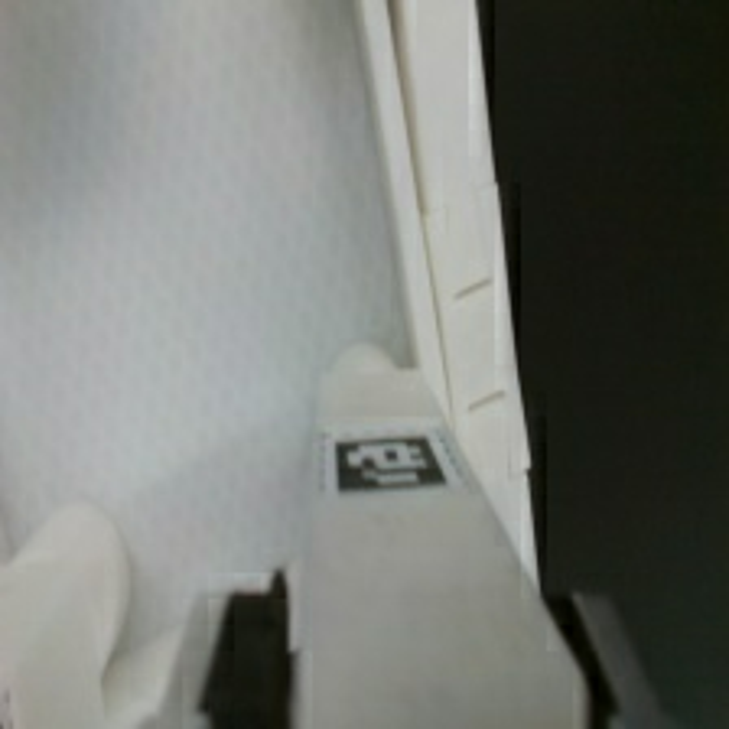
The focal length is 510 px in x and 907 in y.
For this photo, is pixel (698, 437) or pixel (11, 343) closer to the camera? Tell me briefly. The closer one is pixel (11, 343).
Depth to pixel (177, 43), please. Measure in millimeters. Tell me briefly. Looks like 165 mm.
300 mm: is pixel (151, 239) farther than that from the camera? nope
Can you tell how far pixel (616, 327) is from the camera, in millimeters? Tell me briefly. 189 mm or so.
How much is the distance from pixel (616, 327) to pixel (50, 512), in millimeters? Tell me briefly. Roughly 204 mm.
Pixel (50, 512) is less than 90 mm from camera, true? nope
